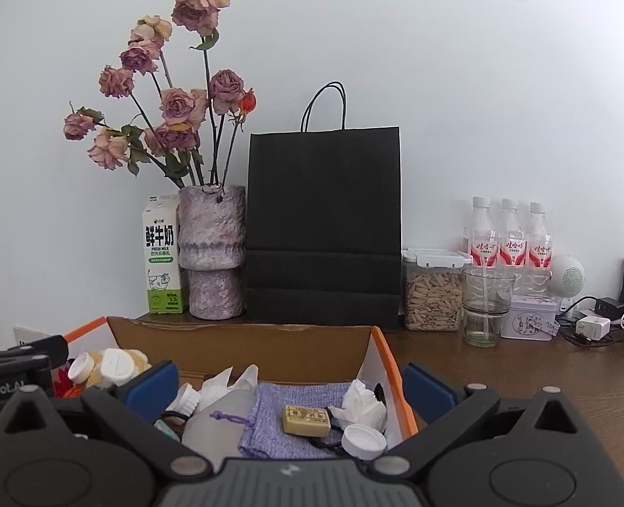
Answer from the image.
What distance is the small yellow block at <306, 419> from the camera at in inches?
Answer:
8.5 inches
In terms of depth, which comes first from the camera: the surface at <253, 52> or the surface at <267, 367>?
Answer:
the surface at <267, 367>
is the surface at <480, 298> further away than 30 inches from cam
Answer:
no
